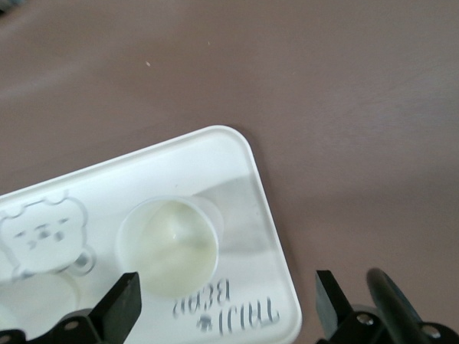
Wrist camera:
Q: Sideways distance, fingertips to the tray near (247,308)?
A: 0.013 metres right
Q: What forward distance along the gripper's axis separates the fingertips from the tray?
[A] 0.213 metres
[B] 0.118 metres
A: B
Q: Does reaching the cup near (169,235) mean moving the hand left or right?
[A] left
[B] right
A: A
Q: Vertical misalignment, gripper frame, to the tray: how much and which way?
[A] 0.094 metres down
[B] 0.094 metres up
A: A
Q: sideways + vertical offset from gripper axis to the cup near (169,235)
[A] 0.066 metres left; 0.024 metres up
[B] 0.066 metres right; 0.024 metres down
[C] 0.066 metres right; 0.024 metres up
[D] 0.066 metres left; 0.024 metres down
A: D
